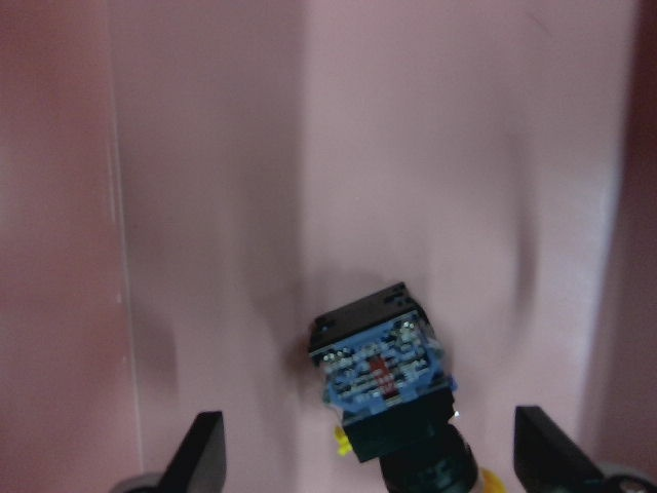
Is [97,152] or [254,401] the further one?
[254,401]

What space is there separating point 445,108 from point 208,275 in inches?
3.60

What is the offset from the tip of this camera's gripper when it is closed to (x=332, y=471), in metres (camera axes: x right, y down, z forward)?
(-0.011, 0.023, 0.012)

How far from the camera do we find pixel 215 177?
15.0 centimetres

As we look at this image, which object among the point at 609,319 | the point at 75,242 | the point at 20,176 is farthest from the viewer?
the point at 609,319

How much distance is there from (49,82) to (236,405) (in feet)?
0.374

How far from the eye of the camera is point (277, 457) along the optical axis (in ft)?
0.562

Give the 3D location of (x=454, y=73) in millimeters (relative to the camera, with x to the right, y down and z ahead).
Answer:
(37, -53, 143)

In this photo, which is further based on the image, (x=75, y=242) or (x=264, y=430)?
(x=264, y=430)

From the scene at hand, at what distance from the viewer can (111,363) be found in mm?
154

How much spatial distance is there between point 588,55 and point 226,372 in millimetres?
152

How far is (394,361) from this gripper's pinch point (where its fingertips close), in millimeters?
39

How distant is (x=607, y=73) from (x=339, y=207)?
0.295ft

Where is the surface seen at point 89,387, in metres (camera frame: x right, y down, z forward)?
(-0.072, 0.042, 0.143)

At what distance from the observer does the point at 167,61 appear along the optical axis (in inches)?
5.61

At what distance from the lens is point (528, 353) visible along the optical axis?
0.532 feet

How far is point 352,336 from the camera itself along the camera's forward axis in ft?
0.439

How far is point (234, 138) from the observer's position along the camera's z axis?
14.7cm

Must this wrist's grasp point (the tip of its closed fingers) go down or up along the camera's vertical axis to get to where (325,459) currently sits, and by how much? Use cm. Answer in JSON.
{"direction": "down", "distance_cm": 1.8}

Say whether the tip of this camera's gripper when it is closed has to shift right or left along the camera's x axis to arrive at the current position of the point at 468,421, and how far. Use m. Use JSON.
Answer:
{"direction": "right", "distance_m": 0.037}

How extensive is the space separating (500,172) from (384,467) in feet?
0.320

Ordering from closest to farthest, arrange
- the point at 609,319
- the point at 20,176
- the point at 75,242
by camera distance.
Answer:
the point at 20,176, the point at 75,242, the point at 609,319

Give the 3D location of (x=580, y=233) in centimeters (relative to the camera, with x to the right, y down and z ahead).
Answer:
(8.1, -0.5, 15.3)

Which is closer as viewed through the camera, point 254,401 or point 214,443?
point 214,443

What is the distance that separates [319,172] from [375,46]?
0.133 feet

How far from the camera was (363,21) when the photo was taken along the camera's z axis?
0.461 feet

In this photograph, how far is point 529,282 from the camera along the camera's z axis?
15.7cm
